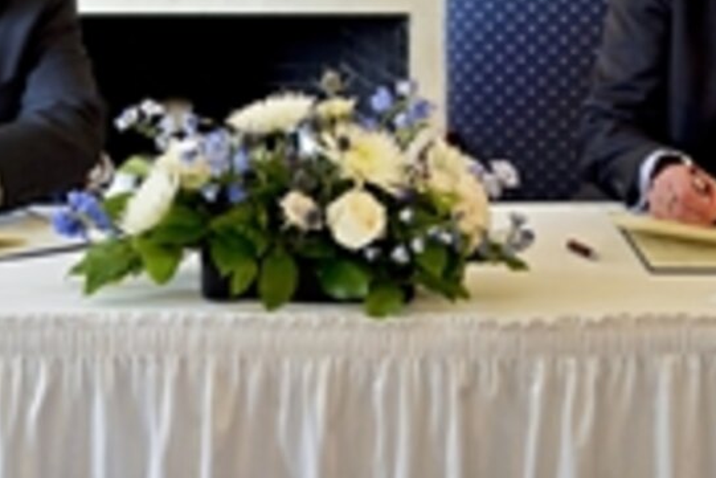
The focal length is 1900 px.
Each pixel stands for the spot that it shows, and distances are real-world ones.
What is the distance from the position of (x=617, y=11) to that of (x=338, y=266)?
0.92 meters

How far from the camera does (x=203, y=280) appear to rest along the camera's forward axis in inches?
74.5

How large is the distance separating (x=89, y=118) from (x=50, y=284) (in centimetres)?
56

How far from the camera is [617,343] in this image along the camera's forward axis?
71.8 inches

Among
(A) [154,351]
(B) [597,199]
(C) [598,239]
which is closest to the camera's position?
(A) [154,351]

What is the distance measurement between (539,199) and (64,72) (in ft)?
3.47

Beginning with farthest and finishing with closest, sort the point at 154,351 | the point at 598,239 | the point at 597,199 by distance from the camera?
the point at 597,199 → the point at 598,239 → the point at 154,351

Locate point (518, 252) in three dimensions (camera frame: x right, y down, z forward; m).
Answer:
(0.17, 0.01, 2.00)

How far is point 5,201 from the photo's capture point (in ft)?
7.46

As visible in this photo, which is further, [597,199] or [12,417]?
[597,199]

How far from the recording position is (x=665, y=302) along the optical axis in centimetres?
191

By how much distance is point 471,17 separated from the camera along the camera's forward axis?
10.4 feet

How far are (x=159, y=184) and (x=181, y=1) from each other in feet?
8.14

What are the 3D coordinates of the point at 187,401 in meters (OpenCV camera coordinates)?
(-0.16, 0.15, 1.80)

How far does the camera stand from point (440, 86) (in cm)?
433

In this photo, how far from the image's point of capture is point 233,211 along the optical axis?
1819mm

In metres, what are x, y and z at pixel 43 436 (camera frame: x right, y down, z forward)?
(-0.30, 0.19, 1.80)

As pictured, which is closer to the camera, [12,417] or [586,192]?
[12,417]

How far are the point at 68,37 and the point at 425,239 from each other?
3.03ft

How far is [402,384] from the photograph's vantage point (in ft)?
5.92

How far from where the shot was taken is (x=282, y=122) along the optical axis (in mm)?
1860

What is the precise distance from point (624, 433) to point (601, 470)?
0.04 m

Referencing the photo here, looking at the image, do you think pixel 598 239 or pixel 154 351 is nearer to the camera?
pixel 154 351
